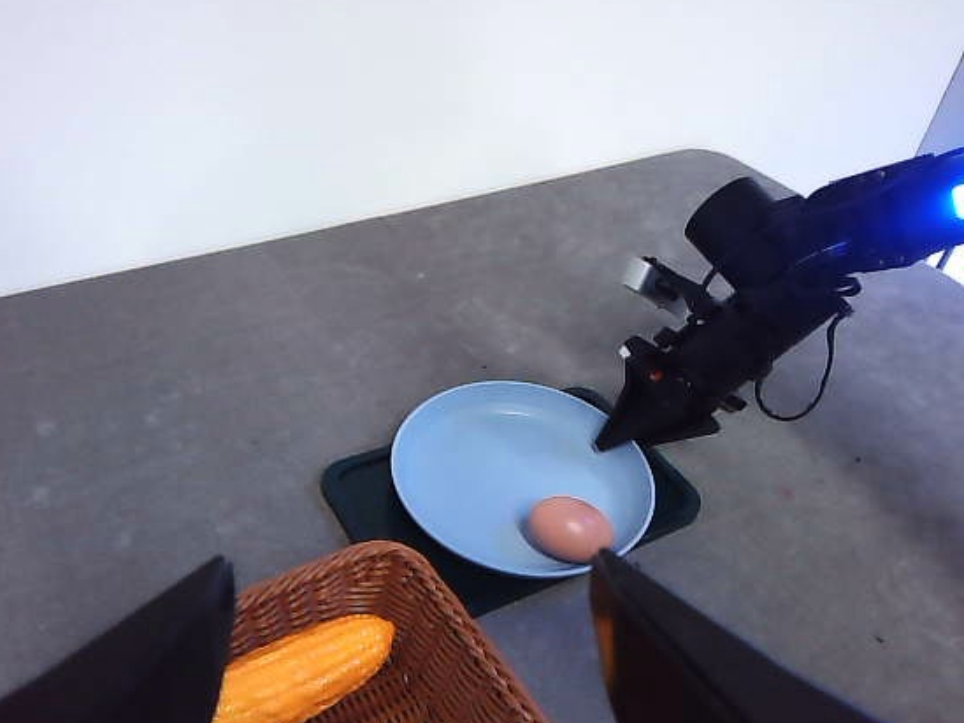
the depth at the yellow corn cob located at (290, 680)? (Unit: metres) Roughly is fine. 0.44m
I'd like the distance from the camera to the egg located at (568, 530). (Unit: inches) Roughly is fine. 22in
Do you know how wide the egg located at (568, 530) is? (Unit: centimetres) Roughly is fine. 4cm
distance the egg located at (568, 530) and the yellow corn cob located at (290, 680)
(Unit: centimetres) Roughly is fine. 22cm
